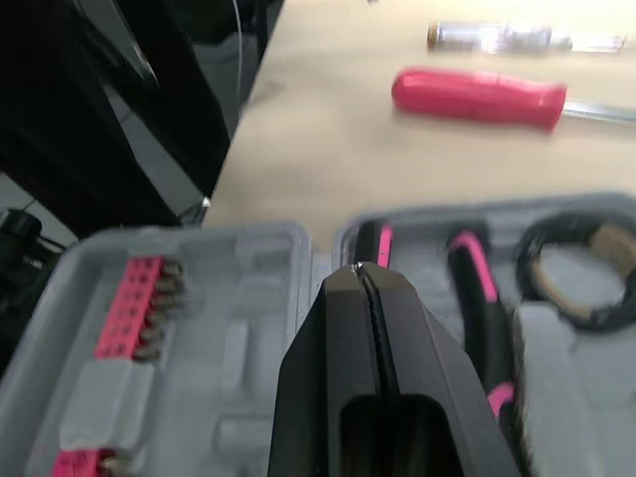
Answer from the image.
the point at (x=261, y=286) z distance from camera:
165 millimeters
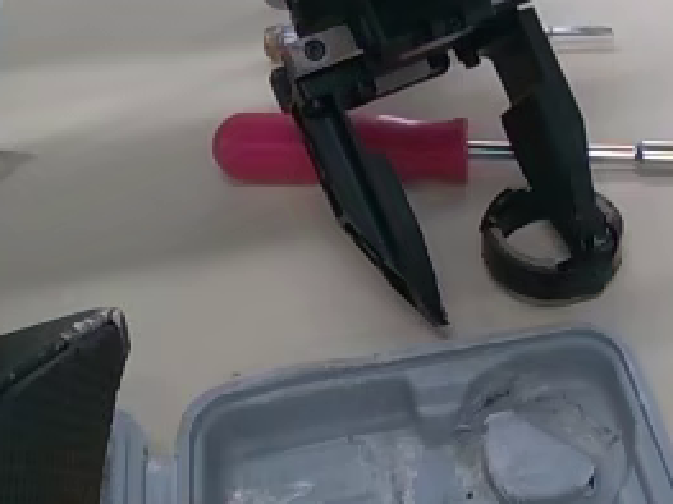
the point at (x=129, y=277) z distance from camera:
327 millimeters
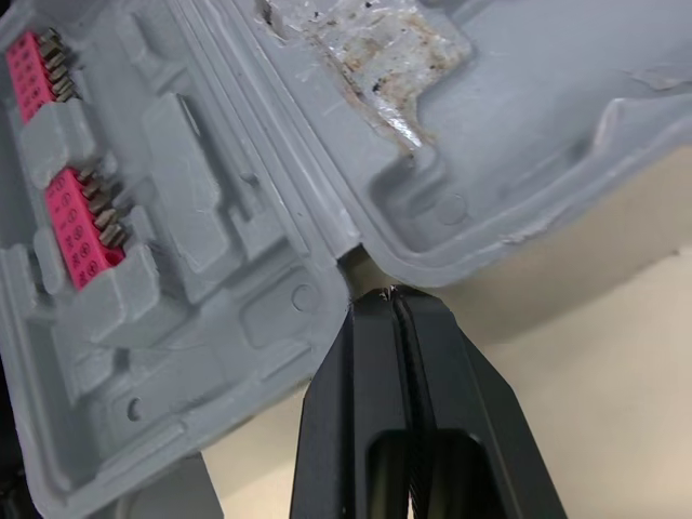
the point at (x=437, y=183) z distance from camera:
110 millimeters
